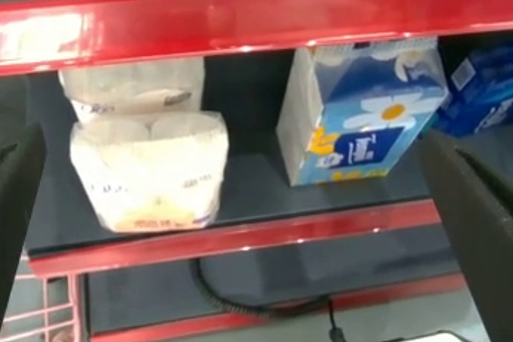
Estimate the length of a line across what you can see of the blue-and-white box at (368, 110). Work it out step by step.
True span ≈ 18.4 cm
Opposite edges: (280, 118), (438, 105)
Span in pixels = √((438 - 280)² + (118 - 105)²) = 159 px
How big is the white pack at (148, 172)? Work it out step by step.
True span ≈ 14.9 cm
Opposite edges: (80, 176), (223, 169)
Span in pixels = √((223 - 80)² + (176 - 169)²) = 143 px
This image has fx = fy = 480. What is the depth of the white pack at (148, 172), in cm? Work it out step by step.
Distance = focal length × true span / span in pixels = 480 × 14.9 / 143 = 50.0 cm
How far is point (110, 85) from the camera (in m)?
0.500
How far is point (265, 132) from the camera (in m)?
0.681
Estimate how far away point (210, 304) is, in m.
1.001
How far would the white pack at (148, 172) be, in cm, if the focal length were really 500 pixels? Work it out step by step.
Distance = focal length × true span / span in pixels = 500 × 14.9 / 143 = 52.1 cm
